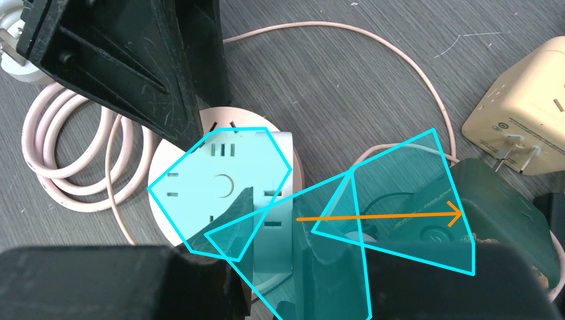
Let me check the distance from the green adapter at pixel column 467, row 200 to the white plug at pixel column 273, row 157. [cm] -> 9.2 cm
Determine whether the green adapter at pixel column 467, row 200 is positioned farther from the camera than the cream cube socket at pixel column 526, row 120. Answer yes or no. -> no
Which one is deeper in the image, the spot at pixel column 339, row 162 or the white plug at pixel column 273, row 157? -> the spot at pixel column 339, row 162
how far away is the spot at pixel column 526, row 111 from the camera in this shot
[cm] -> 15.7 cm
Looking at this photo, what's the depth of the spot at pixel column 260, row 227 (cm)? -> 11.8 cm
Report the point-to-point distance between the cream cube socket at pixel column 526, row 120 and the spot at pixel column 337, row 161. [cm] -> 11.3 cm
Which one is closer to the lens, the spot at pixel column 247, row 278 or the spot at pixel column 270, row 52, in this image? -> the spot at pixel column 247, row 278
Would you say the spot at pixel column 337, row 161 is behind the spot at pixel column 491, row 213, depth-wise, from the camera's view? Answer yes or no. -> yes
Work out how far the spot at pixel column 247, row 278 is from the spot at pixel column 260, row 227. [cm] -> 2.1 cm
